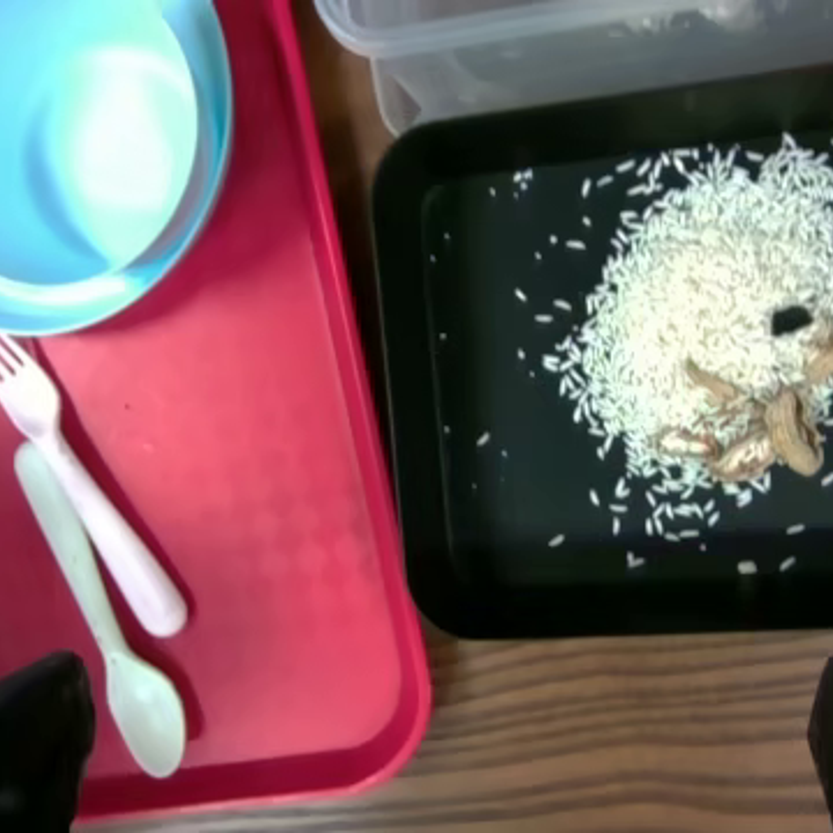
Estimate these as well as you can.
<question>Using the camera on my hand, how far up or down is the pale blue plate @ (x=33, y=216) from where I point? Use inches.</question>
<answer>up: 0.6 inches</answer>
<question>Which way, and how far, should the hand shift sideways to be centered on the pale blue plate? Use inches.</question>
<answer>left: 7.2 inches</answer>
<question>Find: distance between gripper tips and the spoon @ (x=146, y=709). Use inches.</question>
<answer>11.2 inches</answer>
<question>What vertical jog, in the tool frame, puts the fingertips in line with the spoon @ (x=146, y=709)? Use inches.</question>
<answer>down: 7.2 inches</answer>
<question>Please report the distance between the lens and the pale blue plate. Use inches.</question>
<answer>12.8 inches</answer>
